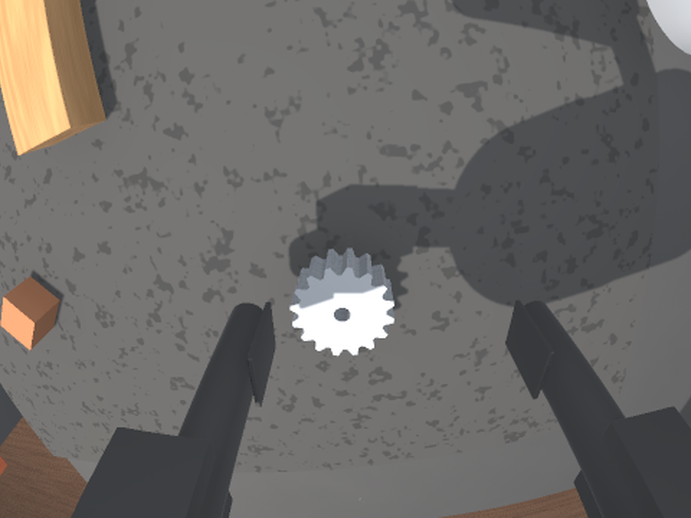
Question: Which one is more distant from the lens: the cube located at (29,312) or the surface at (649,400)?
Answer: The surface at (649,400)

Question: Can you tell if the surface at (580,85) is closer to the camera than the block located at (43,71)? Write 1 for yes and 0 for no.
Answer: 0

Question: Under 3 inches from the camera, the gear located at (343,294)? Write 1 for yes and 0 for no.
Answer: 0

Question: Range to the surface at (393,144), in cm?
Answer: 14.3 centimetres

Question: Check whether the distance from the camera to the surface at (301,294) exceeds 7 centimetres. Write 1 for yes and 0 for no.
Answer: 1

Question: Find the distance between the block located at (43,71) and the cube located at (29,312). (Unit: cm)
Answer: 12.1 centimetres

